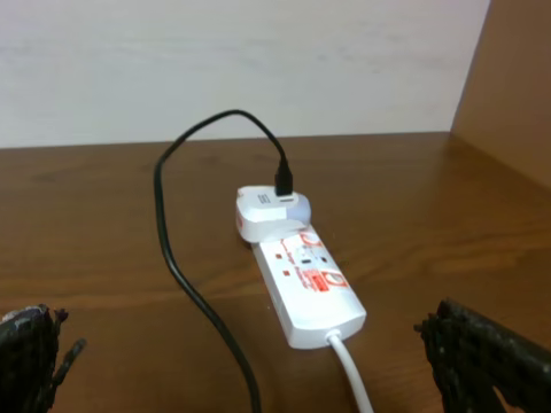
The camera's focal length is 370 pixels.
How far is the wooden side wall at pixel (549, 104) from where the picture was taken?
543 millimeters.
Which is the closer of the two, point (390, 163) or the socket at pixel (308, 275)?
The socket at pixel (308, 275).
Measure the wooden side wall at pixel (549, 104) to point (454, 141), straight line.
169 millimeters.
Need to know if point (211, 94) is further from the camera than point (240, 391). Answer yes or no.
Yes.
